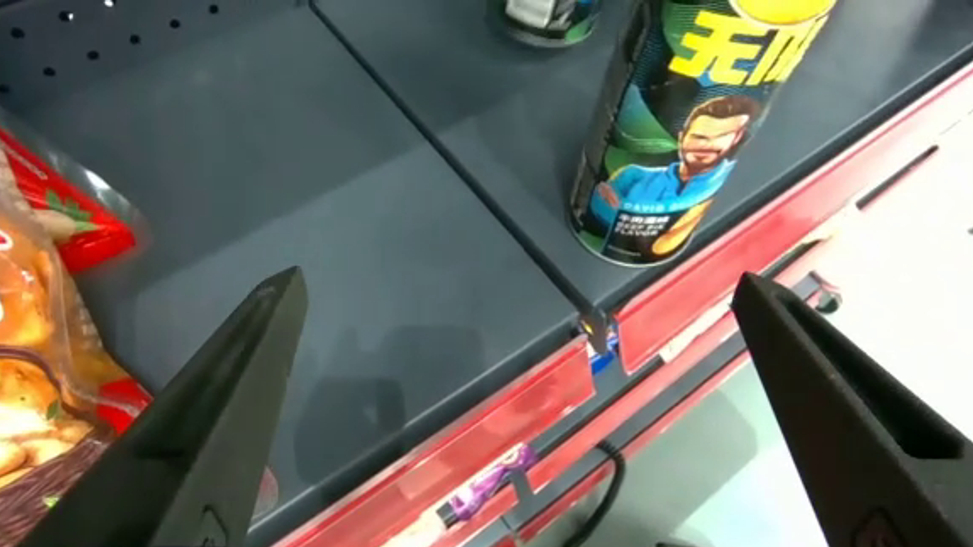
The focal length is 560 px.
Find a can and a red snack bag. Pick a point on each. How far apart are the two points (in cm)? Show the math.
Can: at (707, 56), depth ≈ 17.7 cm
Red snack bag: at (39, 397), depth ≈ 18.2 cm
Gap in the image plane ≈ 24.1 cm
Depth gap = 18.2 - 17.7 = 0.5 cm
Distance = √(gap in the image plane² + depth gap²) = √(24.1² + 0.5²) = 24.1 cm
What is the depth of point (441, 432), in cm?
23.8
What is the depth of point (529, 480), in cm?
64.4
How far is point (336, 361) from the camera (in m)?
0.256
